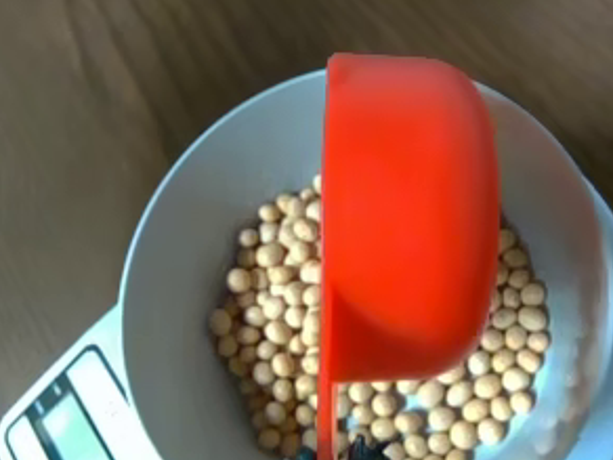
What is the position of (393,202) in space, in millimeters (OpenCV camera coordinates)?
(13, -4, 104)

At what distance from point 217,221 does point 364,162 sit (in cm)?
9.9

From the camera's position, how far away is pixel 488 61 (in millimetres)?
259

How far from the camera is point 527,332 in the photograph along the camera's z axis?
180 millimetres

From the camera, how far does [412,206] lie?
4.08 inches

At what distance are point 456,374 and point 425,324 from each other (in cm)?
8.6

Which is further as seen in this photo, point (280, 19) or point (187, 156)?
point (280, 19)

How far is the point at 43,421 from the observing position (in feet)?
0.824

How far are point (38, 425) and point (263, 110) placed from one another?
6.00 inches

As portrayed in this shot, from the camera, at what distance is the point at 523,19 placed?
0.853 feet

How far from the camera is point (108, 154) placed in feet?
0.996

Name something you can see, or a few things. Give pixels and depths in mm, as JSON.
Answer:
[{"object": "small pale blue-white bowl", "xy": [168, 259], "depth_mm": 188}, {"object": "orange-red plastic scoop", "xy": [404, 215], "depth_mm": 103}]

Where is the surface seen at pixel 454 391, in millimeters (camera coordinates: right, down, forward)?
(40, 43, 179)

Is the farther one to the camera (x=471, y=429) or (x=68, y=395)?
(x=68, y=395)

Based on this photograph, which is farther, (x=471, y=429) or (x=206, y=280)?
(x=206, y=280)

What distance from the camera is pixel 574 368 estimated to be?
0.518 ft

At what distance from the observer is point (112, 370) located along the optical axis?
0.243 metres

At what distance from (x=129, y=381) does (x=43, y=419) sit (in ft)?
0.340
